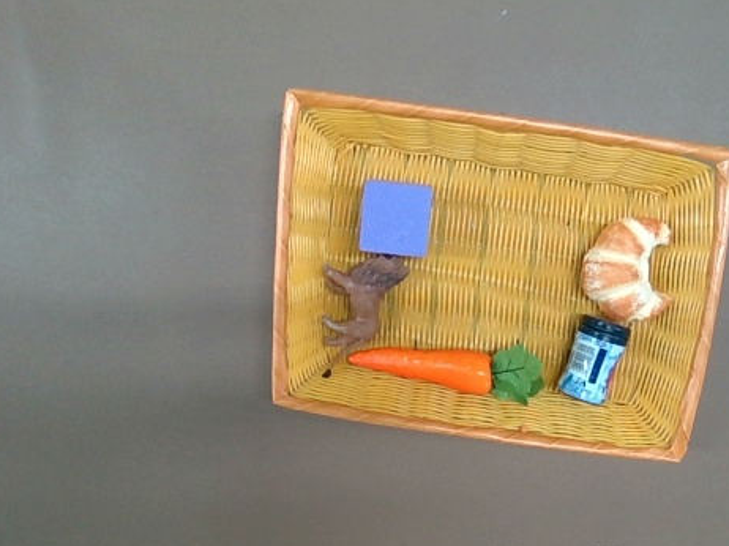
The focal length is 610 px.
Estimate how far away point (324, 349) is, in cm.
60.3
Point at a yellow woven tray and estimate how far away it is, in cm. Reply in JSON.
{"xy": [527, 188], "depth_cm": 58.2}
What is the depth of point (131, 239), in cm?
59.9
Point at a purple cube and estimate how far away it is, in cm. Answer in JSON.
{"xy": [393, 207], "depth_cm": 52.8}
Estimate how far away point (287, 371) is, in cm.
55.8
